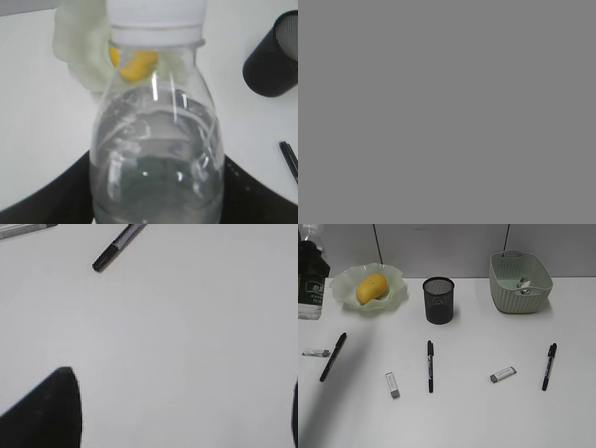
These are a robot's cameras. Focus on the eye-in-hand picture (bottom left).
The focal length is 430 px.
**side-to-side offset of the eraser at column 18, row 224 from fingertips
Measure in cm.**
My estimate is 14.8 cm to the left.

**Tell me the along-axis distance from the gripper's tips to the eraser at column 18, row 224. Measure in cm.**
The eraser at column 18, row 224 is 28.9 cm ahead.

